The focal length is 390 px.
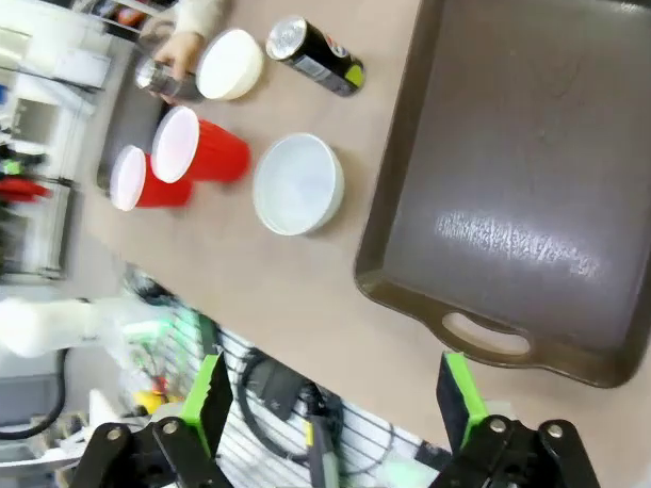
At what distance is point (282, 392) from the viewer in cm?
63.7

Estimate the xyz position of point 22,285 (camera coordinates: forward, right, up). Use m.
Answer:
(3.045, -3.059, -0.396)

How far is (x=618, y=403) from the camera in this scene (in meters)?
0.249

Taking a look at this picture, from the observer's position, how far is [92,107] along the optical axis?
10.348ft

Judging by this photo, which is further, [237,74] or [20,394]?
[20,394]

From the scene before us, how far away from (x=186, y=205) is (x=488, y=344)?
19.66 inches

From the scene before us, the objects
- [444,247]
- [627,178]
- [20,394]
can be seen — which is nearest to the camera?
[627,178]

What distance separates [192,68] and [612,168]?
606 mm

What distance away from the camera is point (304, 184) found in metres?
0.449

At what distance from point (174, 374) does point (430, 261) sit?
0.726m

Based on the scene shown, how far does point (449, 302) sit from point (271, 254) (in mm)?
235

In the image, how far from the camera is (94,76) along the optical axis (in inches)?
115.82

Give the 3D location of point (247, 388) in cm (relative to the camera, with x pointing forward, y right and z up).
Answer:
(68.6, -14.7, -27.2)

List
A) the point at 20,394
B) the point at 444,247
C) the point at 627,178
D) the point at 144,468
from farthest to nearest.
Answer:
the point at 20,394 → the point at 444,247 → the point at 627,178 → the point at 144,468

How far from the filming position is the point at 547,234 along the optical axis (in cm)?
29.9

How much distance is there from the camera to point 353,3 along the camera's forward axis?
0.443 meters

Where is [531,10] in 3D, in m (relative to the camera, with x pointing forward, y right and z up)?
(0.306, 0.210, 0.241)

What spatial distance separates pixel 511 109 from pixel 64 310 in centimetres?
92.0

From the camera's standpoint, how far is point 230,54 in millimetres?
503

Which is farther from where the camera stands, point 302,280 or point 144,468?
point 302,280

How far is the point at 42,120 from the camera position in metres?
2.766

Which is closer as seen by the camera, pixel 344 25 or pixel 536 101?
pixel 536 101

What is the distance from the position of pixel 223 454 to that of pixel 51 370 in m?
3.913
